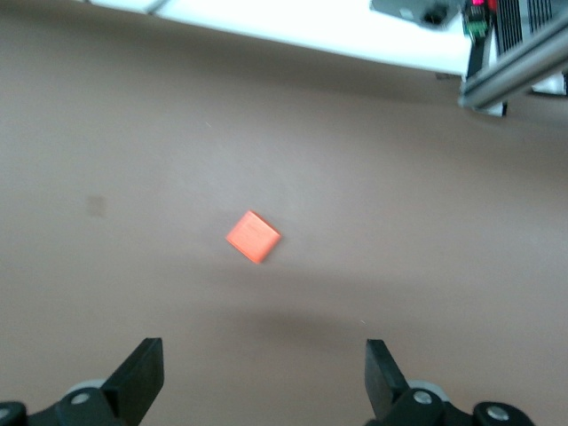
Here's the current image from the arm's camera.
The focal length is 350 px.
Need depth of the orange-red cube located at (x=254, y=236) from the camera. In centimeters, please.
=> 44.3
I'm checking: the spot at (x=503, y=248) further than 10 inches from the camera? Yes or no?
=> yes
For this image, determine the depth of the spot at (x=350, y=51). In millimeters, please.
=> 500
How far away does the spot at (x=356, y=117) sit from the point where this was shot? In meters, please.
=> 0.496
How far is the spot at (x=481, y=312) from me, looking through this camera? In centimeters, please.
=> 50.2
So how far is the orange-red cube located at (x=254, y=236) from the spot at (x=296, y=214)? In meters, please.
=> 0.080
